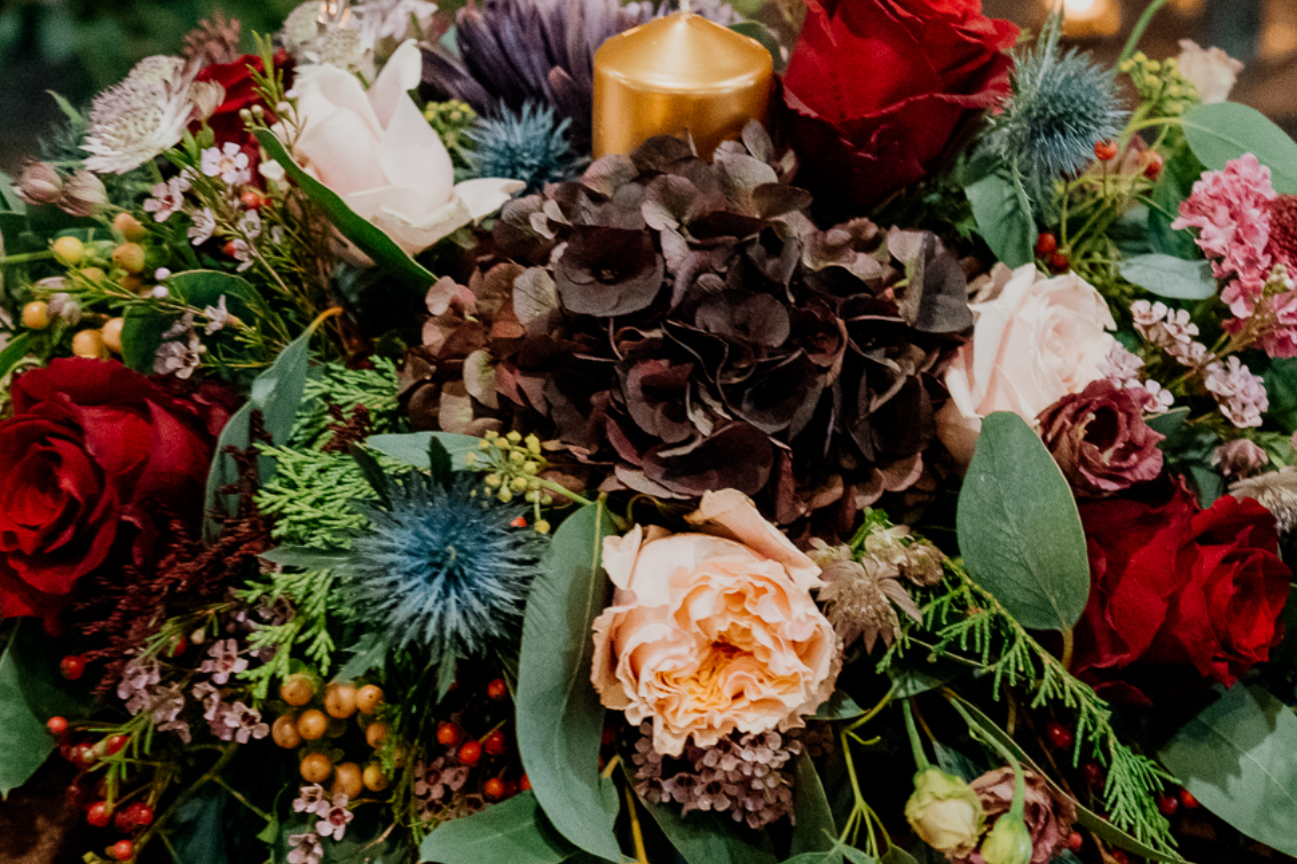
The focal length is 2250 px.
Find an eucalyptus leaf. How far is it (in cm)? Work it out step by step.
Location: (564, 688)
Edges: (562, 523), (572, 841)
Apparent size = √((572 - 562)² + (841 - 523)²) = 318 px
Physical size ≈ 8.8 cm
Depth = focal length · physical size / apparent size = 2250 · 8.8 / 318 = 62.3 cm
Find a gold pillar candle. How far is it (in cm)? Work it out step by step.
Location: (677, 84)
Edges: (593, 102), (774, 64)
Apparent size = √((774 - 593)² + (102 - 64)²) = 185 px
Physical size ≈ 5.8 cm
Depth = focal length · physical size / apparent size = 2250 · 5.8 / 185 = 70.5 cm
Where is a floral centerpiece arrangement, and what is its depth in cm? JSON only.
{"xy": [687, 506], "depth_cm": 65.0}
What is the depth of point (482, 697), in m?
0.661
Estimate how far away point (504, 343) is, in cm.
66.1
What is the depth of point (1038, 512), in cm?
63.1
